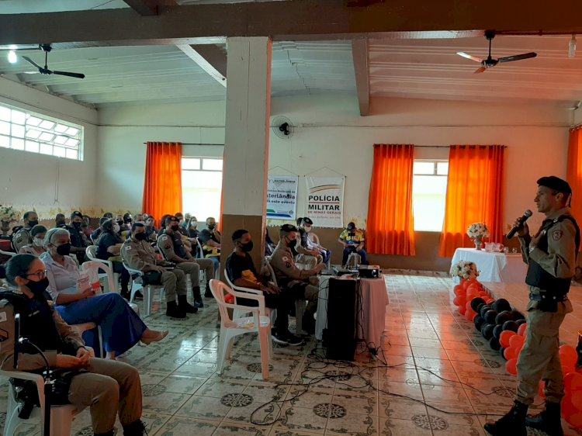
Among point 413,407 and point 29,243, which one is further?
point 29,243

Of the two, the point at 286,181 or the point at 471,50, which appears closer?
the point at 471,50

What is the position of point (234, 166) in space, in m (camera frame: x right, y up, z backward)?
(-0.59, 0.54, -4.60)

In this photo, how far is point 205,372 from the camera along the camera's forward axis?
10.9ft

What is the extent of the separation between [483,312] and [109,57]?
259 inches

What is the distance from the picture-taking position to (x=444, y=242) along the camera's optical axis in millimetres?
8914

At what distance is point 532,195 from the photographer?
8.73 metres

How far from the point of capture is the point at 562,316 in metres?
2.40

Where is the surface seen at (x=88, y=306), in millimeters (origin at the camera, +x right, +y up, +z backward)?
(-1439, -627, -3102)

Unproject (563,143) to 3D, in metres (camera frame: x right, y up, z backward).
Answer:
(5.38, 1.46, -8.59)

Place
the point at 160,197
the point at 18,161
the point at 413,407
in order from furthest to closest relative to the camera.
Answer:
1. the point at 160,197
2. the point at 18,161
3. the point at 413,407

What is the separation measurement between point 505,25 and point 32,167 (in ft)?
27.9

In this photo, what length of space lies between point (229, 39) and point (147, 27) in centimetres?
94

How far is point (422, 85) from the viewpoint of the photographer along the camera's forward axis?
8.24 meters

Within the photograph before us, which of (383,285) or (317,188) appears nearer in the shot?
(383,285)

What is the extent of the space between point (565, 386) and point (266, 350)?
1.93m

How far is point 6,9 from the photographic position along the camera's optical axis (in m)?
5.52

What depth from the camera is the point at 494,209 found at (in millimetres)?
8664

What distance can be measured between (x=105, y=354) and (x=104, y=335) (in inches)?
10.1

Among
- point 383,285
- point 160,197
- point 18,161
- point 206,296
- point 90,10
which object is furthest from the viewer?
point 160,197

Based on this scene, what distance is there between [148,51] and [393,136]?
5.07 m

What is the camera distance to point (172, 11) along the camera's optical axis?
4688 mm

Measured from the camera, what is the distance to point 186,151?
10156mm
